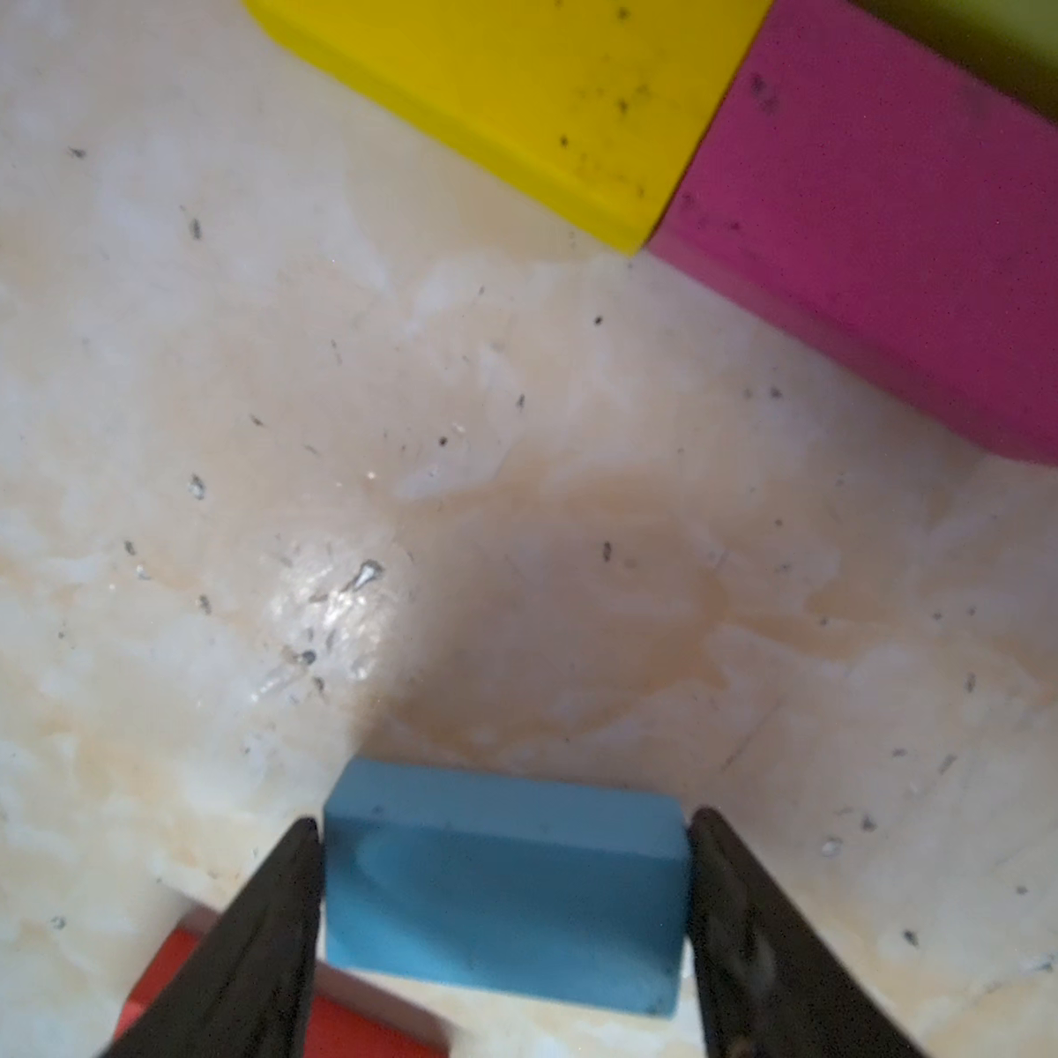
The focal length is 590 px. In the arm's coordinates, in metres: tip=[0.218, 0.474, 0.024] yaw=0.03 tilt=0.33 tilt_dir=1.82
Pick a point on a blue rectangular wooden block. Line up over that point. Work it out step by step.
Blue rectangular wooden block: pixel (502, 897)
Where the gripper would land: (490, 858)
Offset right in the image ≈ 0.002 m
Offset up in the image ≈ -0.003 m
Image right, in the arm's axes = (cos(yaw), sin(yaw)) = (cos(0.03), sin(0.03)) = (1.000, 0.030)
Image up, in the arm's axes = (-sin(yaw), cos(yaw)) = (-0.030, 1.000)
Move = offset right × image right + offset up × image up = 0.002 × (1.000, 0.030) + (-0.003) × (-0.030, 1.000) = (0.002, -0.003) m
Target = tip + move = (0.218, 0.474) + (0.002, -0.003) = (0.220, 0.471) m
Length of the move = √(0.002² + (-0.003)²) = 0.004 m
Lined up already (within 0.02 m)? 0.004 < 0.02, so yes
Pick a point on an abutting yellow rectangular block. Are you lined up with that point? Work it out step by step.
Abutting yellow rectangular block: pixel (517, 84)
Where the gripper would land: (490, 858)
Offset right in the image ≈ 0.004 m
Offset up in the image ≈ 0.102 m
Image right, in the arm's axes = (cos(yaw), sin(yaw)) = (cos(0.03), sin(0.03)) = (1.000, 0.030)
Image up, in the arm's axes = (-sin(yaw), cos(yaw)) = (-0.030, 1.000)
Move = offset right × image right + offset up × image up = 0.004 × (1.000, 0.030) + 0.102 × (-0.030, 1.000) = (0.001, 0.102) m
Target = tip + move = (0.218, 0.474) + (0.001, 0.102) = (0.219, 0.576) m
Length of the move = √(0.001² + 0.102²) = 0.102 m
Lined up (within 0.02 m)? 0.102 ≥ 0.02, so no
